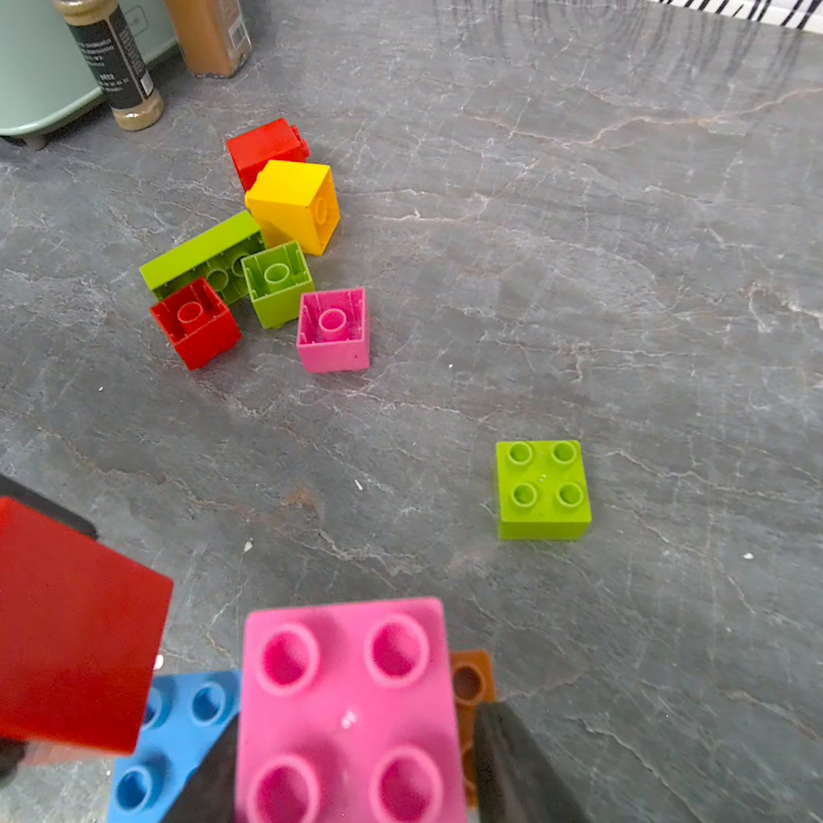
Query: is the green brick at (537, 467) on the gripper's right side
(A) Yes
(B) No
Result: A
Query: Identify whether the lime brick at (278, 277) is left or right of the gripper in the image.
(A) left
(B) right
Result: A
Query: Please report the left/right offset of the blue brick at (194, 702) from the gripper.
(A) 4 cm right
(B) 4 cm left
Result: B
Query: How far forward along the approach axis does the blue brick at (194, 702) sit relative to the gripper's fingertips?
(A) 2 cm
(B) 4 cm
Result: A
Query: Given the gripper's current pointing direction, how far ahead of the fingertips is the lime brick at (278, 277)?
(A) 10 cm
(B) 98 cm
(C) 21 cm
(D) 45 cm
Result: C
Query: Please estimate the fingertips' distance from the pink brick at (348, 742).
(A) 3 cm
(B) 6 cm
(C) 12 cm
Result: A
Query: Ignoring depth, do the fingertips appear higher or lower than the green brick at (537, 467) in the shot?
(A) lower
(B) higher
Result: A
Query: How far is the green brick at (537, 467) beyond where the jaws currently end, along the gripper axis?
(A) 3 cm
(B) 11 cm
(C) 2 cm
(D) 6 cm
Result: B
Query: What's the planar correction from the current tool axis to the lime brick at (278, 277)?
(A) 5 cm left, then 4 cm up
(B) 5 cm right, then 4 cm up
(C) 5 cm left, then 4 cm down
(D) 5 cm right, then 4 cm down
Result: A
